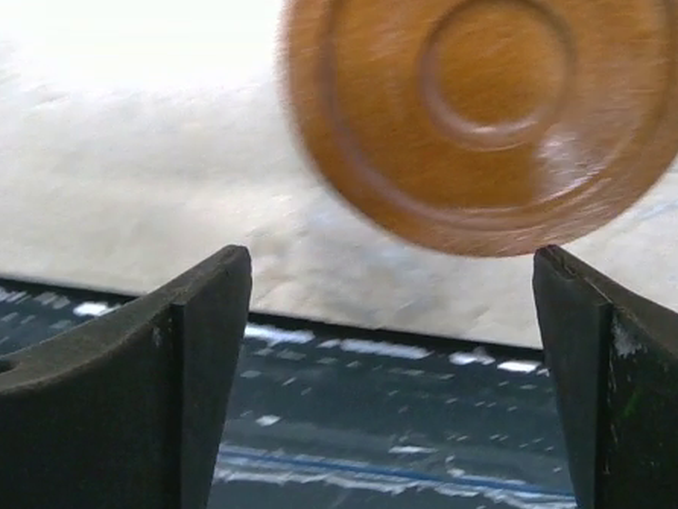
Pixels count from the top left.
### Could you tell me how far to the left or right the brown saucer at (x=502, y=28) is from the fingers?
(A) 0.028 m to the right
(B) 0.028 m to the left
A

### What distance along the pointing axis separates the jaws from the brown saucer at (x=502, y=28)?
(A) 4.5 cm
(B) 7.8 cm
A

